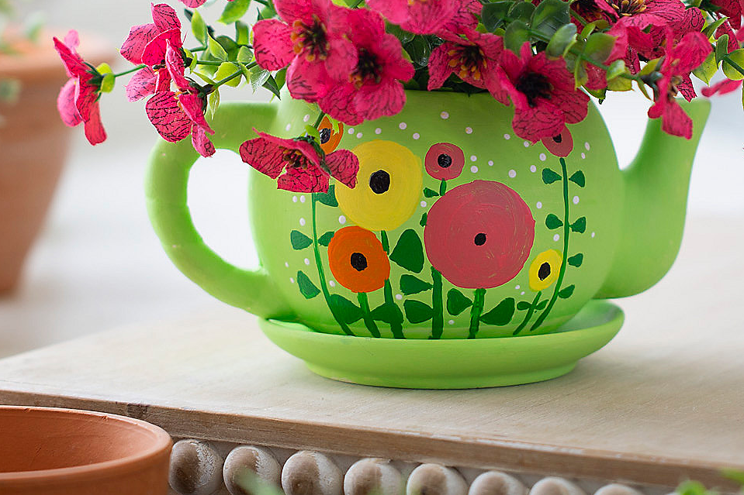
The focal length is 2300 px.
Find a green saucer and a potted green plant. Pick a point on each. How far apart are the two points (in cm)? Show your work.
Green saucer: pixel (450, 354), depth ~ 87.3 cm
Potted green plant: pixel (452, 43), depth ~ 82.4 cm
Difference in the image plane ~ 11.6 cm
Depth difference = 87.3 - 82.4 = 4.9 cm
Straight-line distance = sqrt(difference in the image plane**2 + depth difference**2) = sqrt(11.6**2 + 4.9**2) = 12.6 cm
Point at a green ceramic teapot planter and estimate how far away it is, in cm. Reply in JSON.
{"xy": [439, 240], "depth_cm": 85.5}
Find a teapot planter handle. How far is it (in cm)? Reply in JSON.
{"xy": [183, 224], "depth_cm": 89.8}
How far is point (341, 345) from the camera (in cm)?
88.1
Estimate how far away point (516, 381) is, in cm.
89.9
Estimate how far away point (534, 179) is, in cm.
86.4
